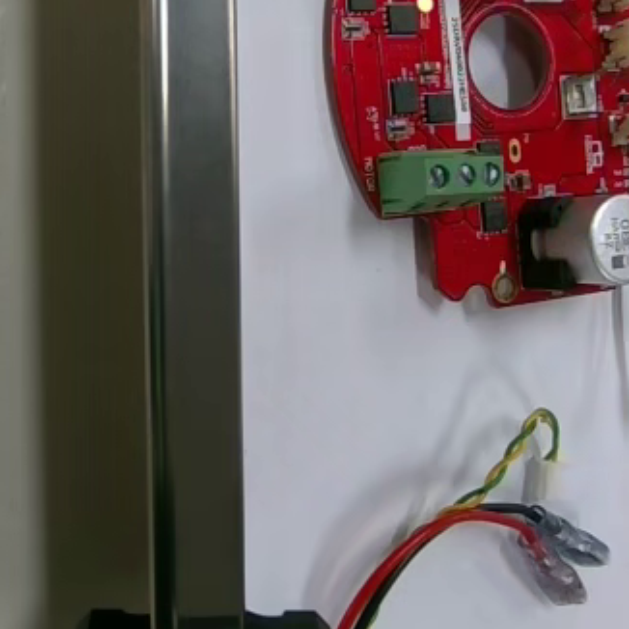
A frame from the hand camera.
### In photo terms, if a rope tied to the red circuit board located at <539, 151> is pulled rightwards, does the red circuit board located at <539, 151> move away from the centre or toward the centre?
Away from the centre.

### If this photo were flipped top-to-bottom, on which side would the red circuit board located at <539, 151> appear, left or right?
Right.

